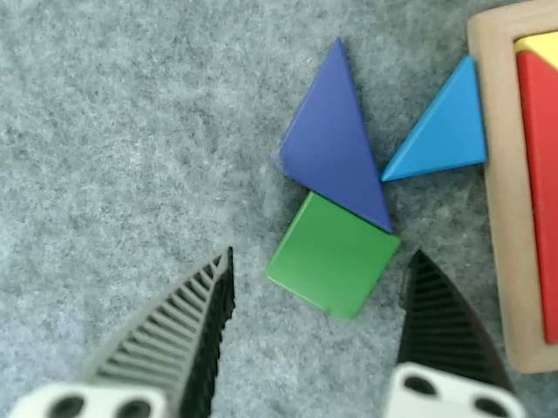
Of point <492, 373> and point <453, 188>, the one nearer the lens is point <492, 373>.
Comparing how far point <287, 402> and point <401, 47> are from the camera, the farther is point <287, 402>.
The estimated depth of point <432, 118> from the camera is 13 centimeters.
